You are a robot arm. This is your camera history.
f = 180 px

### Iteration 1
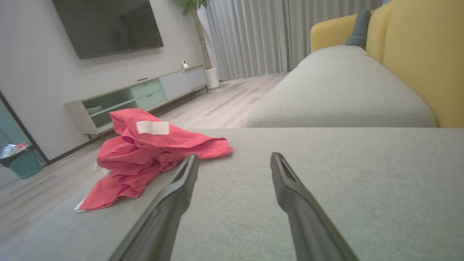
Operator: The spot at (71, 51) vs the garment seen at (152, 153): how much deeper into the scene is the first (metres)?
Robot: 1.52m

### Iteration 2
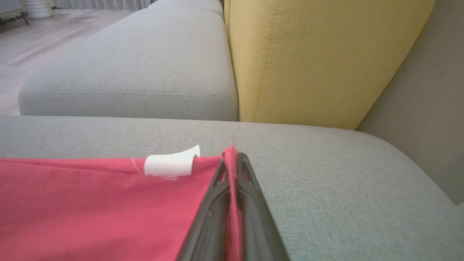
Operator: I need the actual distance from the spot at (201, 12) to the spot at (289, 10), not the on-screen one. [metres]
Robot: 1.10m
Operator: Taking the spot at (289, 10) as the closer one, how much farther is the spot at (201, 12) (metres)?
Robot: 0.85m
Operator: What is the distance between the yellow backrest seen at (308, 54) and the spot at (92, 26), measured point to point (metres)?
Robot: 2.79m

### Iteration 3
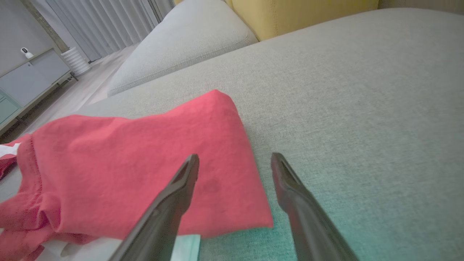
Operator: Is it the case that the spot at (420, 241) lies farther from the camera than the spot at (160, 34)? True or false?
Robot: false
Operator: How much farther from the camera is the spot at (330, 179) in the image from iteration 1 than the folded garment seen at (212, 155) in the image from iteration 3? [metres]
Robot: 0.11m
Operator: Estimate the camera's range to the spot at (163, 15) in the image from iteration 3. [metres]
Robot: 3.08m
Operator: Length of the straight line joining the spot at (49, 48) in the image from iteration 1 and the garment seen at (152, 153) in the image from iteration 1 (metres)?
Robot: 2.38m
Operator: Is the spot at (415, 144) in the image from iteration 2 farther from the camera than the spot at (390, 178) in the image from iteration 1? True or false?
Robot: true
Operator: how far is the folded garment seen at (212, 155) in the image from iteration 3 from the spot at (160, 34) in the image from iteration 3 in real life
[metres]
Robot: 0.95m
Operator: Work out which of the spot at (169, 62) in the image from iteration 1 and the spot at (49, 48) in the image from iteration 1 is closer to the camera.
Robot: the spot at (49, 48) in the image from iteration 1
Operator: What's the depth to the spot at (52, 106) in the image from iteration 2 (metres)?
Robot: 0.40m
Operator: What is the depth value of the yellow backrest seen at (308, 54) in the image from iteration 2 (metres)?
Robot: 0.32m
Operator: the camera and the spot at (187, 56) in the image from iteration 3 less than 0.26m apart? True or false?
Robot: false
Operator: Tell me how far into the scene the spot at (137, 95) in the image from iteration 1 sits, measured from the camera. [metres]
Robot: 2.19m
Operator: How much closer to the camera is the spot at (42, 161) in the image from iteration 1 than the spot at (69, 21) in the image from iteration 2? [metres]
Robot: 0.40m
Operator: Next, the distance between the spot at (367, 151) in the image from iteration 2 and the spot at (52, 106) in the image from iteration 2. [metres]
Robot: 0.67m
